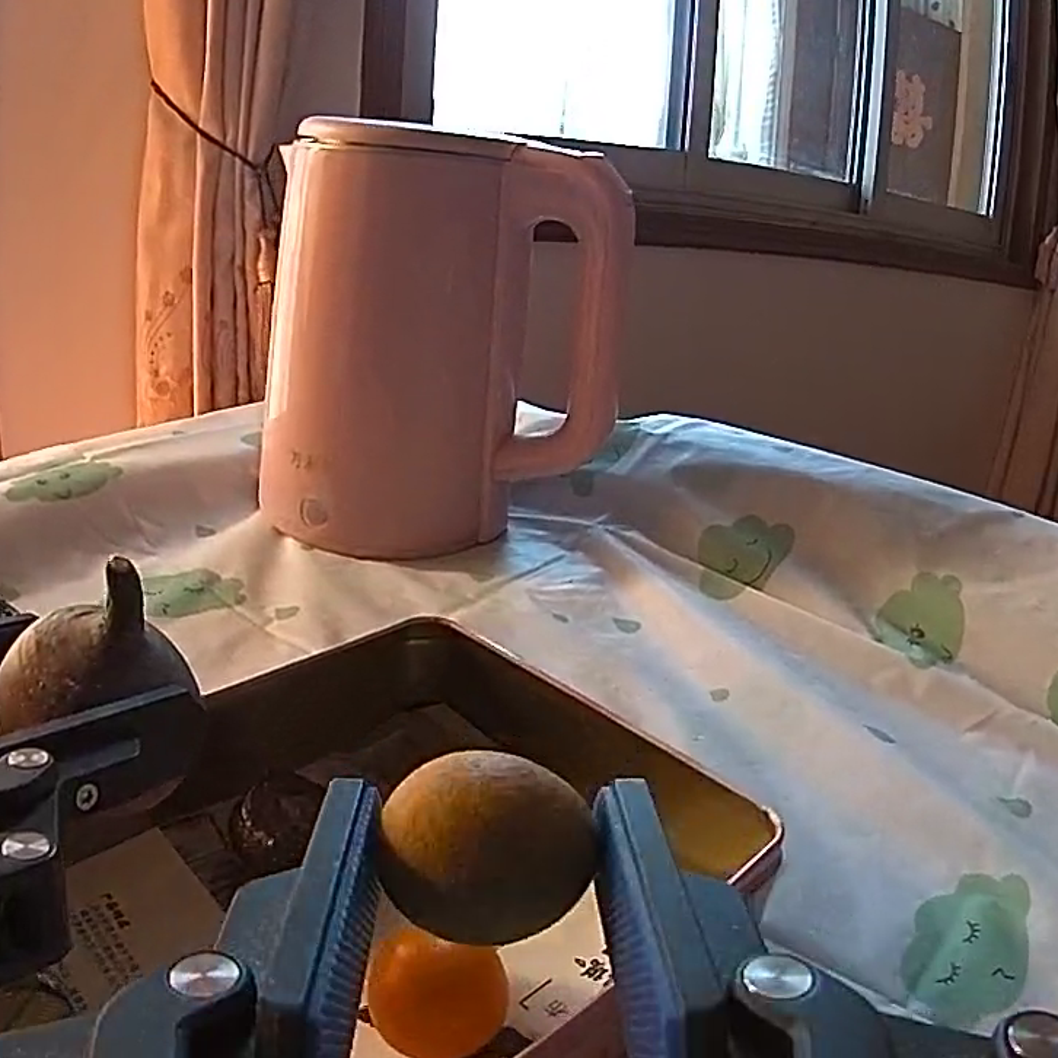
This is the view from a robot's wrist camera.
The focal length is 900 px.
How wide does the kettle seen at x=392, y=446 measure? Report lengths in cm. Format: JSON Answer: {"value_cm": 17.2}
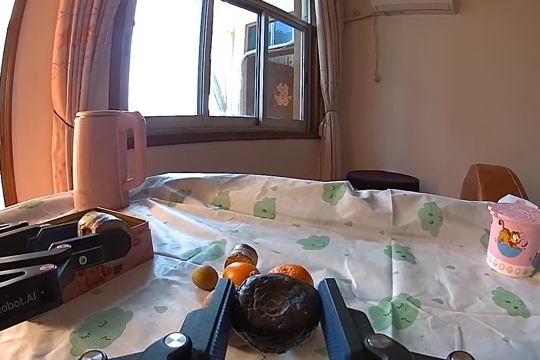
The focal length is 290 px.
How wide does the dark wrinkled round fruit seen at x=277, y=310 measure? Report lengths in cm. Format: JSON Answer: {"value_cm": 3.3}
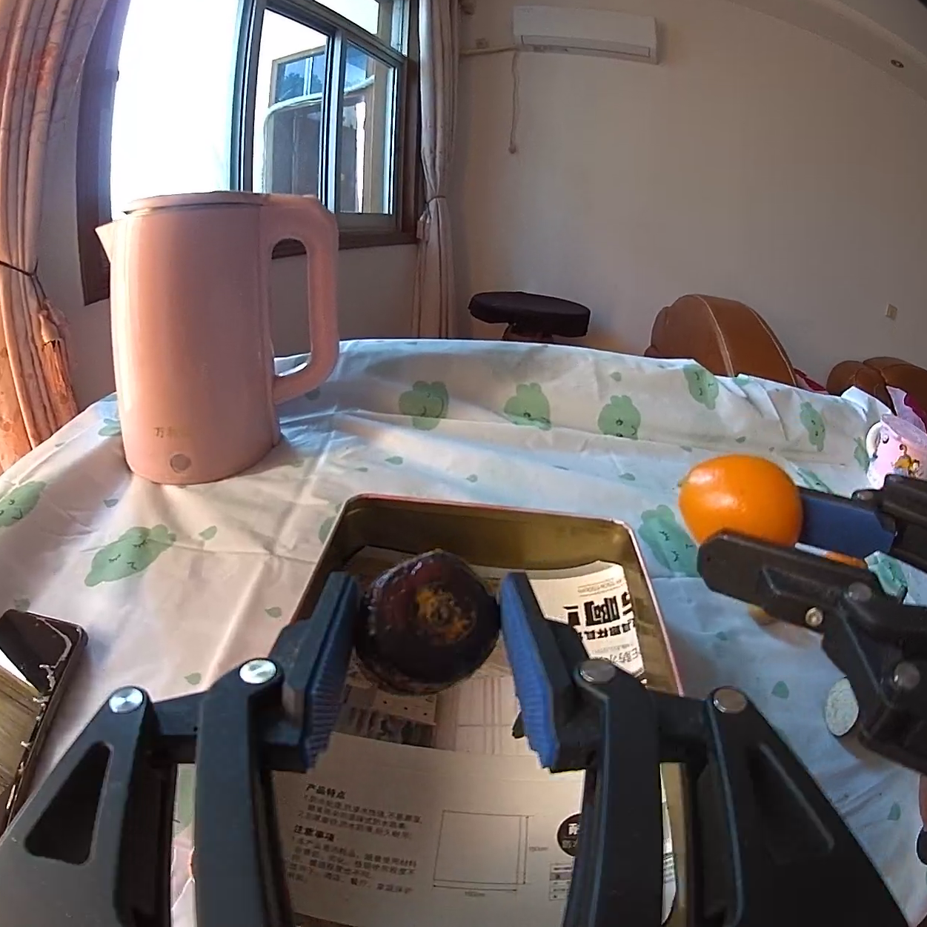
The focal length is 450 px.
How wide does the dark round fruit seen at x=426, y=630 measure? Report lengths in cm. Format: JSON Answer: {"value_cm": 3.7}
